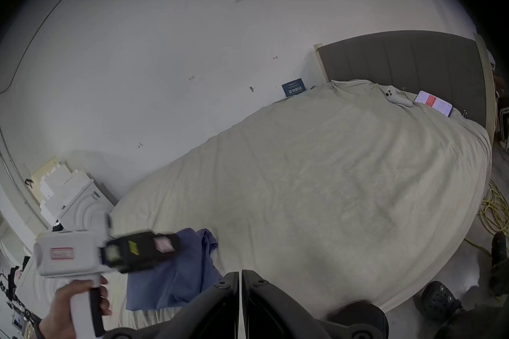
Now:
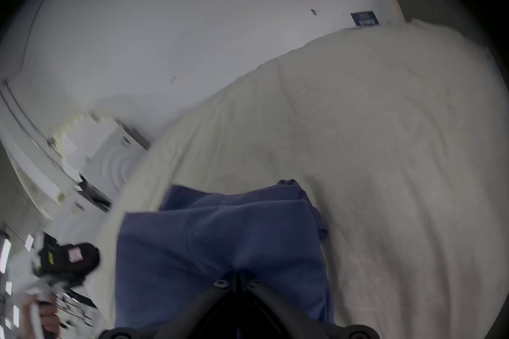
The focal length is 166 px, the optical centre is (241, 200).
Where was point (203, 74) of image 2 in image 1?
[165, 144]
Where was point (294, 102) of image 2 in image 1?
[217, 193]
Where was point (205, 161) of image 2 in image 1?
[175, 223]
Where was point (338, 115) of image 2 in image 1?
[231, 203]
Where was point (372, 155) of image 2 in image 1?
[236, 220]
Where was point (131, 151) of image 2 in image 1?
[100, 204]
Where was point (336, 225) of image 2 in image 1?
[221, 243]
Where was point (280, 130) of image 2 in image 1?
[209, 210]
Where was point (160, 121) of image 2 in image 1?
[126, 180]
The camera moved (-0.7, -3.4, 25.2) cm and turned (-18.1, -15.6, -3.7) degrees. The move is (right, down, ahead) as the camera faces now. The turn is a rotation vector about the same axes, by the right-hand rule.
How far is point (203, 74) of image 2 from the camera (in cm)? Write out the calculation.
Match in image 1: (165, 144)
Lens distortion: too large to triangulate
Estimated depth ≈ 85.7 cm
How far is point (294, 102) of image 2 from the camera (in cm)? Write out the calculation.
Match in image 1: (217, 193)
Lens distortion: too large to triangulate
Estimated depth ≈ 19.0 cm
